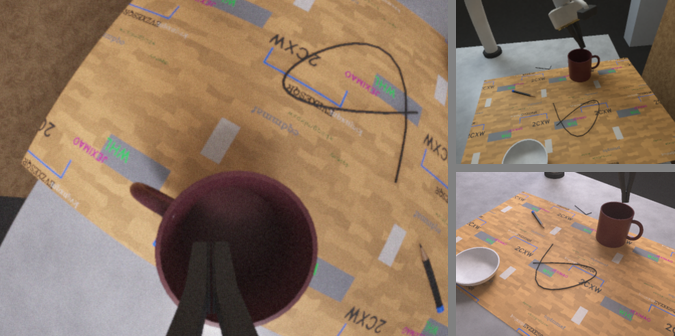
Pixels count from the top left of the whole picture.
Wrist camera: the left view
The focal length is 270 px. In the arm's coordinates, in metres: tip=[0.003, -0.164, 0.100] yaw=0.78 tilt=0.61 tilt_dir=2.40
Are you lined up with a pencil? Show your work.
Pencil: pixel (432, 280)
Spot straight below the gripper: (215, 229)
Error right in the picture ≈ 0.235 m
Error up in the picture ≈ -0.075 m
Picture right, in the arm's axes = (cos(yaw), sin(yaw)) = (cos(0.78), sin(0.78)) = (0.711, 0.703)
Picture up, in the arm's axes = (-sin(yaw), cos(yaw)) = (-0.703, 0.711)
Move = error right × picture right + error up × picture up = 0.235 × (0.711, 0.703) + (-0.075) × (-0.703, 0.711) = (0.220, 0.112) m
New position = tip + move = (0.003, -0.164) + (0.220, 0.112) = (0.223, -0.052) m
Distance to move = √(0.220² + 0.112²) = 0.247 m
Lined up (within 0.02 m)? 0.247 ≥ 0.02, so no
